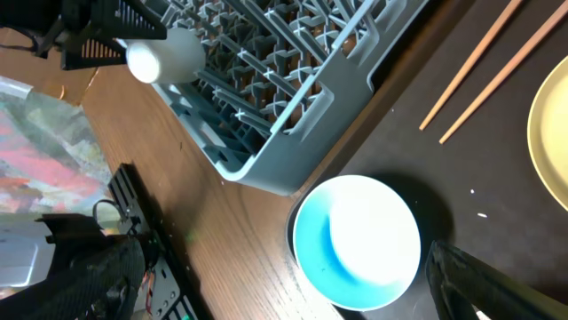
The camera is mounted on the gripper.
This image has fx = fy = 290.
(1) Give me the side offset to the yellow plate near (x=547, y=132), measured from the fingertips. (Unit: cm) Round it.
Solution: right: 22
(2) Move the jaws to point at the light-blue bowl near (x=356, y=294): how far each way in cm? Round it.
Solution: right: 7, down: 16
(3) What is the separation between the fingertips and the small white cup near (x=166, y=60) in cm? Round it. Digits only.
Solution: 34
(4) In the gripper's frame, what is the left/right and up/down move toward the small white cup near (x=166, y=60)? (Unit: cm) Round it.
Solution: left: 14, up: 3
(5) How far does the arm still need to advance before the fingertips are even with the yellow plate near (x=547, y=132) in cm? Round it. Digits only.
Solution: 15
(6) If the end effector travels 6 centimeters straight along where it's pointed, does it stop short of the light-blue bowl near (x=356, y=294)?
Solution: yes
